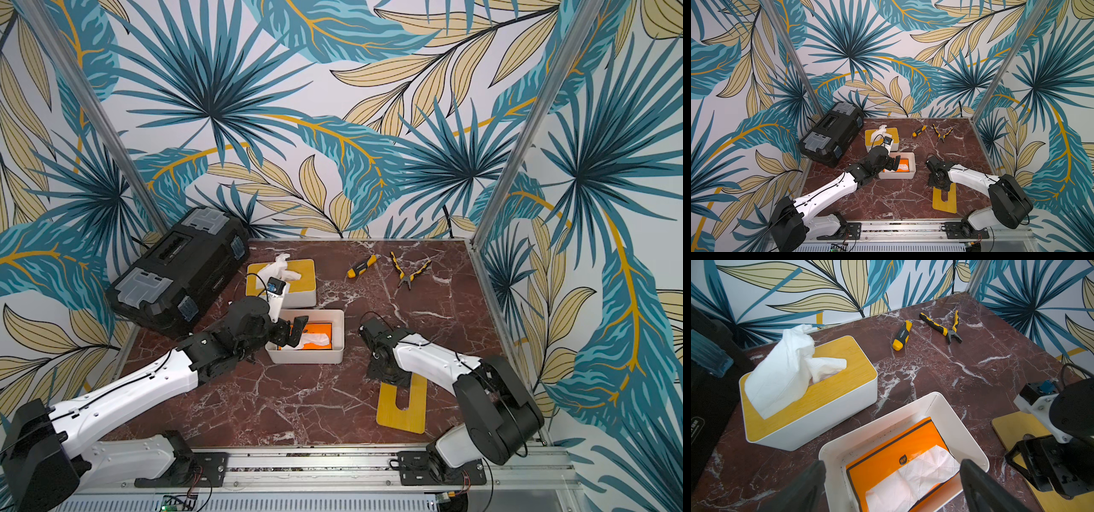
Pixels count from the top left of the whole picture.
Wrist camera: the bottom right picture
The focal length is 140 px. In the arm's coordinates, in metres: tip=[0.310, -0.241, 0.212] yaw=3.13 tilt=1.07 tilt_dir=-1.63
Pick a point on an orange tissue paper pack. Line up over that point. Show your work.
Orange tissue paper pack: pixel (887, 451)
Going straight down, the gripper lands at: (884, 476)
Gap right in the picture ≈ 0.003 m
Gap up in the picture ≈ 0.031 m
Picture right, in the arm's axes = (cos(yaw), sin(yaw)) = (cos(3.13), sin(3.13)) = (-1.000, 0.012)
Picture up, in the arm's axes = (-sin(yaw), cos(yaw)) = (-0.012, -1.000)
Move = gap right · picture right + gap up · picture up = 0.003 · (-1.000, 0.012) + 0.031 · (-0.012, -1.000) = (-0.003, -0.031) m
Target = tip + move = (0.310, -0.241) + (-0.003, -0.031) = (0.307, -0.272) m
Distance to move = √((-0.003)² + (-0.031)²) = 0.031 m
Lined up to begin with (within 0.02 m)? 0.031 ≥ 0.02, so no
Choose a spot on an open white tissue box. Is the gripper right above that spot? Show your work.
Open white tissue box: pixel (948, 417)
Going straight down, the gripper lands at: (884, 476)
Gap right in the picture ≈ 0.111 m
Gap up in the picture ≈ 0.087 m
Picture right, in the arm's axes = (cos(yaw), sin(yaw)) = (cos(3.13), sin(3.13)) = (-1.000, 0.012)
Picture up, in the arm's axes = (-sin(yaw), cos(yaw)) = (-0.012, -1.000)
Move = gap right · picture right + gap up · picture up = 0.111 · (-1.000, 0.012) + 0.087 · (-0.012, -1.000) = (-0.112, -0.086) m
Target = tip + move = (0.310, -0.241) + (-0.112, -0.086) = (0.198, -0.327) m
Distance to move = √((-0.112)² + (-0.086)²) = 0.141 m
Lined up (within 0.02 m)? 0.141 ≥ 0.02, so no
